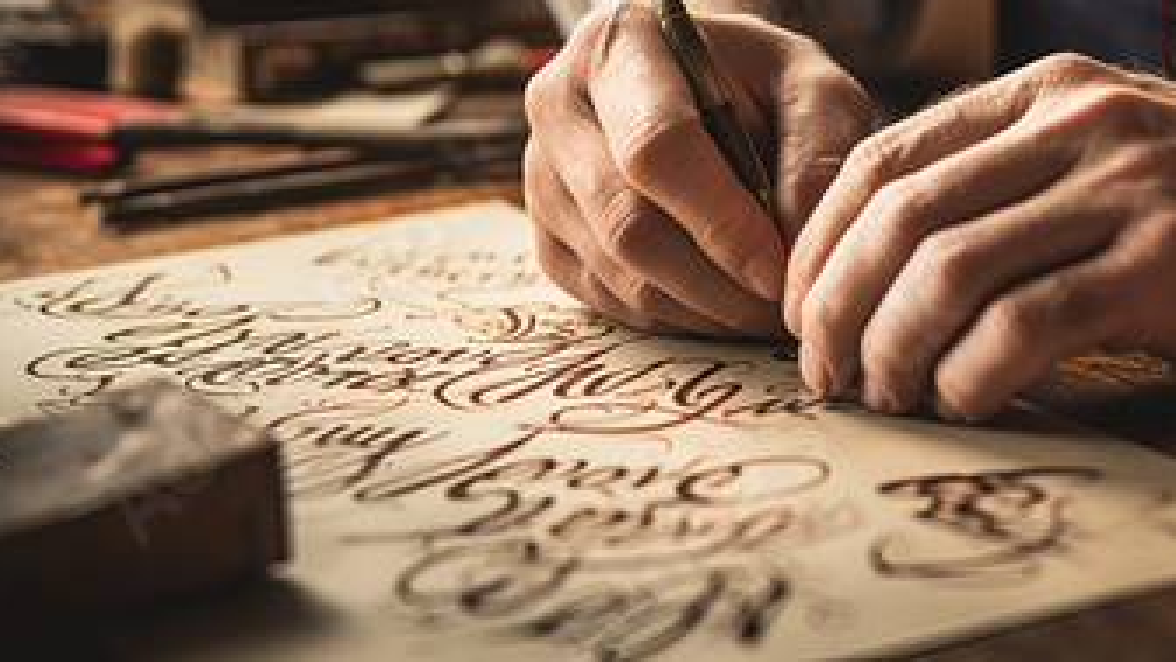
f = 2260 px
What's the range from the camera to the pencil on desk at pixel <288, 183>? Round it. 80 cm
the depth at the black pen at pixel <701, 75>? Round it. 59 cm
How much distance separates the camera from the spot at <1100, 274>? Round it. 52 cm
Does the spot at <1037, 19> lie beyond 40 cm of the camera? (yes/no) Yes
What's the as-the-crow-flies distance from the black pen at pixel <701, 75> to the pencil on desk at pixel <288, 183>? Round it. 26 cm
